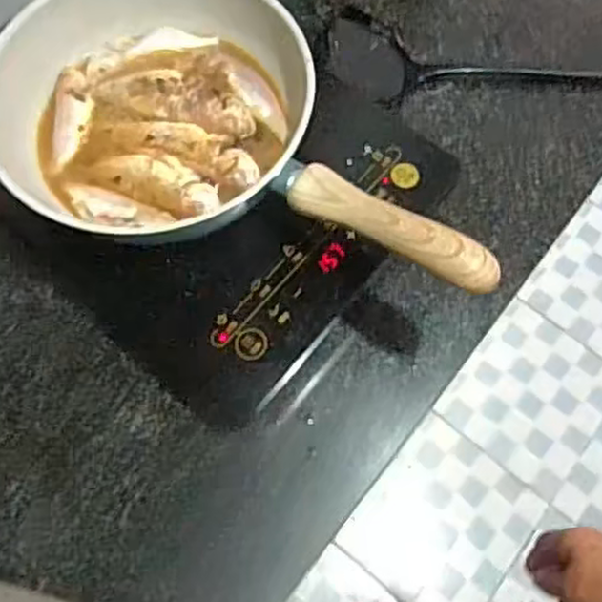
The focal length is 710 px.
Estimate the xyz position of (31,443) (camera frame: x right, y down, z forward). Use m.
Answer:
(-0.211, 0.110, 0.590)

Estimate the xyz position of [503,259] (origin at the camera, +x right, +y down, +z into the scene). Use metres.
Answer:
(0.184, -0.038, 0.637)

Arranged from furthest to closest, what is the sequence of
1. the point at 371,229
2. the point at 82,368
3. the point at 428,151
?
the point at 428,151 → the point at 82,368 → the point at 371,229

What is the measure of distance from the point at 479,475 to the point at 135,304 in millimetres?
964

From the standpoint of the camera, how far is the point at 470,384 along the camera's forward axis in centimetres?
143.3

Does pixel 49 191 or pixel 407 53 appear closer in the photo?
pixel 49 191

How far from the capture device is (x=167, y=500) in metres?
0.570

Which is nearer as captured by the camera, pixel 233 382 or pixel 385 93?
pixel 233 382

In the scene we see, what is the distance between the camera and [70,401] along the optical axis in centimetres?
60.0

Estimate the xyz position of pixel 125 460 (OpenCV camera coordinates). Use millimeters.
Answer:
(-136, 123, 582)

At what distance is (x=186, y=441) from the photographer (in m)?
0.582

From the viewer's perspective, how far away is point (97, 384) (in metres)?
0.603

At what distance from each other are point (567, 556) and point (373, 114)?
0.417 metres

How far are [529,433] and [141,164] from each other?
1.074m

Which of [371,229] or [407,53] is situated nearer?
[371,229]

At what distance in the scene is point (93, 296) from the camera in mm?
623

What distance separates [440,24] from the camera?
0.741 metres

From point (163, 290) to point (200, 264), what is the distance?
1.49 inches

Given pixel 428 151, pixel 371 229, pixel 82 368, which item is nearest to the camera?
pixel 371 229

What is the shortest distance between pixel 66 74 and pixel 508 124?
0.413 metres

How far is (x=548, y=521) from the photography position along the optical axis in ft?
4.384

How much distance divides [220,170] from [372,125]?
18.0cm

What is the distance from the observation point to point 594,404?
141.6 centimetres
